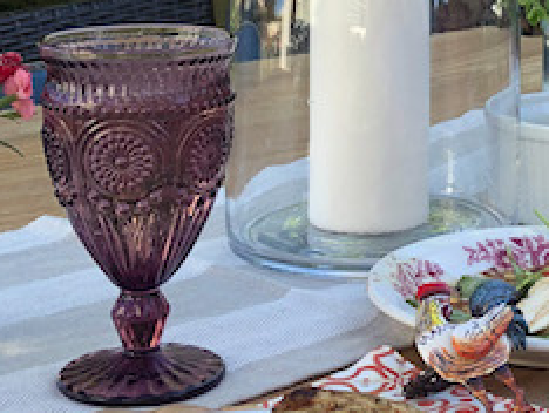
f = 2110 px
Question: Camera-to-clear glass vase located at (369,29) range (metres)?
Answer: 1.198 m

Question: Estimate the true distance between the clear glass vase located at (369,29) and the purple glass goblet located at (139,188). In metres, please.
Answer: 0.245 m

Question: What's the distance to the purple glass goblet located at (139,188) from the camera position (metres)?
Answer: 0.984 m

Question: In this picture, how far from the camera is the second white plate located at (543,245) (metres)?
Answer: 1.172 m

